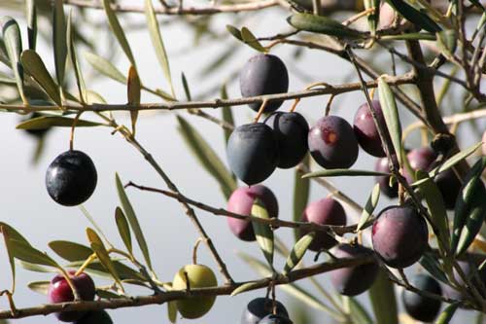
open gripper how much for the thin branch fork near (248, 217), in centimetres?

Probably around 0.2 cm.

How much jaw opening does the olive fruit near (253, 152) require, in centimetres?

About 1.8 cm, judging by the image.

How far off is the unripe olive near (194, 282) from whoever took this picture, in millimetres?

That's 541 mm.

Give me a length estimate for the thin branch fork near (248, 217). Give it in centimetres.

Approximately 8.4 cm.

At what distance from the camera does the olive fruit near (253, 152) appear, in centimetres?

The camera is 48.7 cm from the olive fruit near (253, 152).

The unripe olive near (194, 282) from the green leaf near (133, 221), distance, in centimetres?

Roughly 3.2 cm in a straight line.

